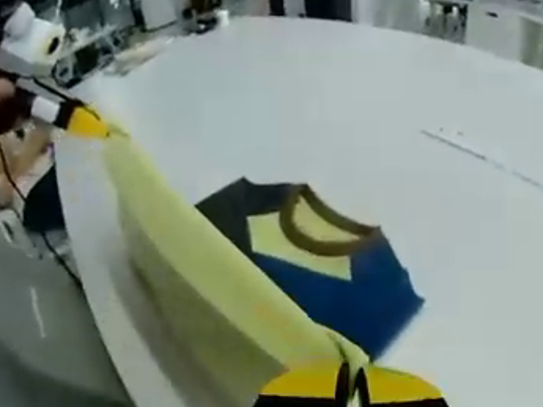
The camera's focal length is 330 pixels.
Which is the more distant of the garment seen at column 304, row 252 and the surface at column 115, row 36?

The surface at column 115, row 36 is farther.

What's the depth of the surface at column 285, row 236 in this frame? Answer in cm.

About 39.7 cm from the camera.

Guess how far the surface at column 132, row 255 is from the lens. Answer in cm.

The camera is 44.0 cm from the surface at column 132, row 255.

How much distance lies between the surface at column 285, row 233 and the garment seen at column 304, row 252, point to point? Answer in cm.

Looks like 4.0 cm.

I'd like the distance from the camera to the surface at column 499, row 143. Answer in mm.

It's about 459 mm away.

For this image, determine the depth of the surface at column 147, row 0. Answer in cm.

Somewhere near 514.9 cm.

